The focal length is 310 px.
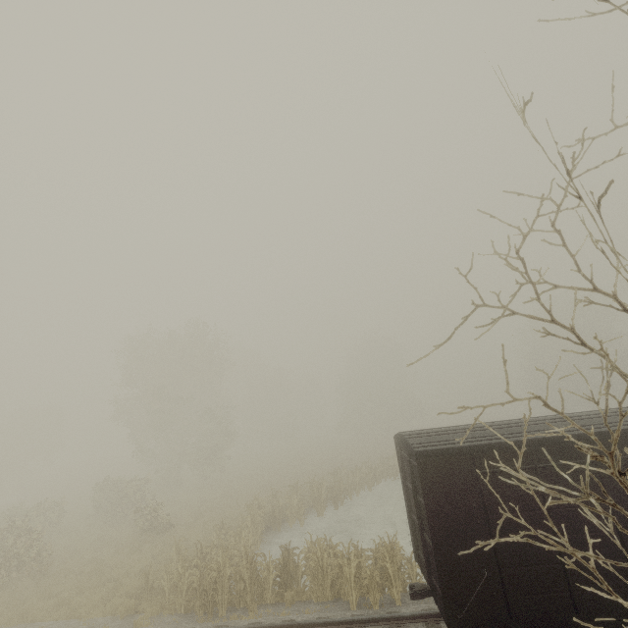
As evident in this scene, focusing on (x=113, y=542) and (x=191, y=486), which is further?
(x=191, y=486)

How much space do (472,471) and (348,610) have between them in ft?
21.7

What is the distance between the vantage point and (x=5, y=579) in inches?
595

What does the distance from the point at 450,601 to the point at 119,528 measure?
74.0ft

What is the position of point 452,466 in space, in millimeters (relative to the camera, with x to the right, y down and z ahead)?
(3287, 3612, 7434)

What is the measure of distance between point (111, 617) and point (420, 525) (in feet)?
38.0

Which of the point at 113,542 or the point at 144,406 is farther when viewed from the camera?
the point at 144,406

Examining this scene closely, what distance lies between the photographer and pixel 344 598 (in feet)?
34.3

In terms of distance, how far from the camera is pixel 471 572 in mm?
6848

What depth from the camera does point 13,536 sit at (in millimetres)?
16250

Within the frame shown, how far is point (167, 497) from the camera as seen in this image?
2859cm

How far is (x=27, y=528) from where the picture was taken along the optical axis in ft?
51.2

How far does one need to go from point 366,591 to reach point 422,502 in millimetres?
5683

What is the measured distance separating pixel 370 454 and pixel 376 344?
23952mm

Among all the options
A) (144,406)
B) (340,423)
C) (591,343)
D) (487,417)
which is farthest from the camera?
(487,417)

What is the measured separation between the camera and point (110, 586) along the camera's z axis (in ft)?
44.4

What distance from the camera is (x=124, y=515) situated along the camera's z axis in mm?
23688

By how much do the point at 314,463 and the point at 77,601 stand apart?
2601 cm

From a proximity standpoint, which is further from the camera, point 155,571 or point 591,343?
point 591,343

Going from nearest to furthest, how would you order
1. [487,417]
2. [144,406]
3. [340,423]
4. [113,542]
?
[113,542]
[144,406]
[340,423]
[487,417]
